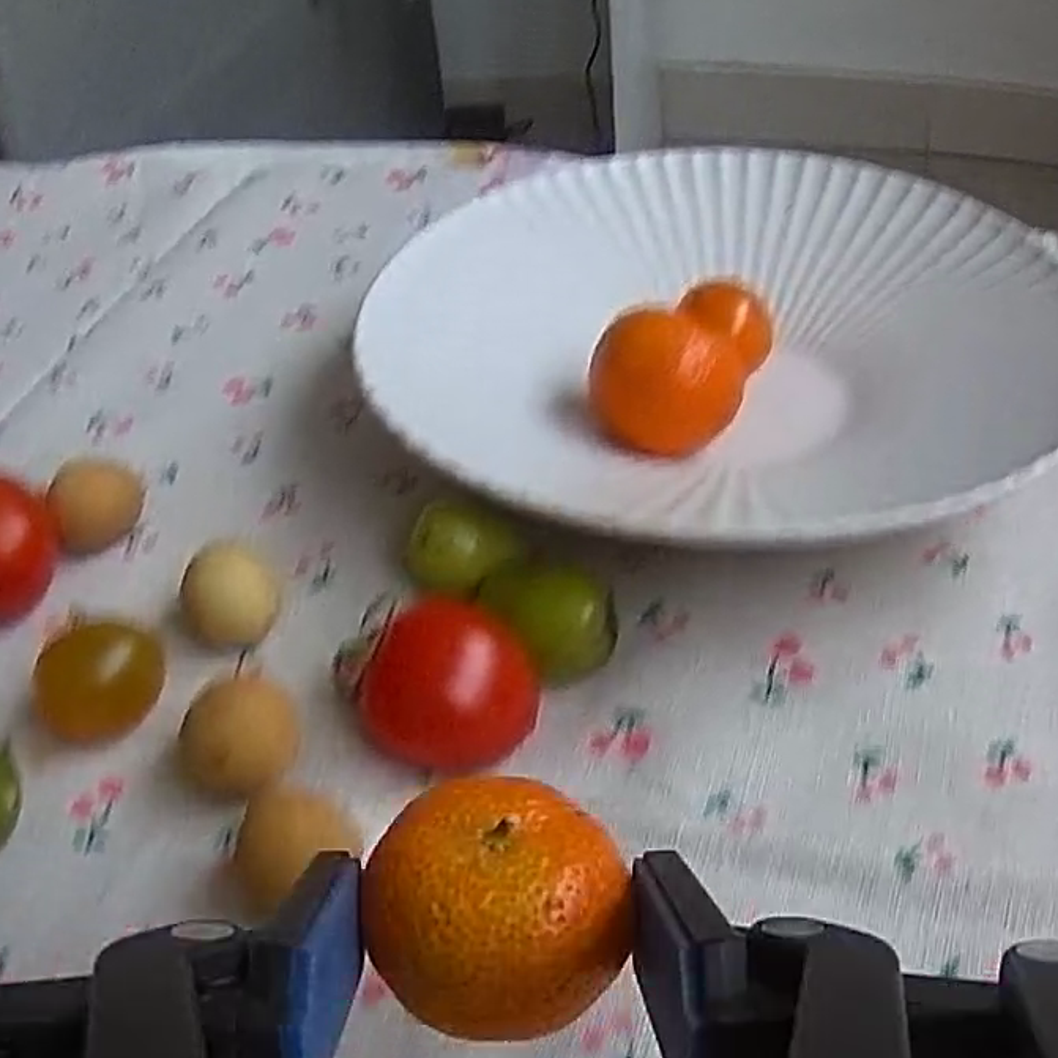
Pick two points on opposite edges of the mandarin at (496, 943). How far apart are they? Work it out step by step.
Physical size ≈ 3.2 cm
Edge pixels: (496, 774), (496, 1043)
Size in the image = 1043 − 774 = 269 px
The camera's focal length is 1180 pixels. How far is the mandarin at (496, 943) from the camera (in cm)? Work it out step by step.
Depth = focal length × physical size ÷ size in the image = 1180 × 3.2 ÷ 269 = 14.0 cm
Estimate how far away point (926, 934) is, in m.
0.210
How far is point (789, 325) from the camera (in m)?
0.357
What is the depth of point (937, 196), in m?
0.352
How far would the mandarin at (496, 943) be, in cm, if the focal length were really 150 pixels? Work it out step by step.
Depth = focal length × physical size ÷ size in the image = 150 × 3.2 ÷ 269 = 1.8 cm
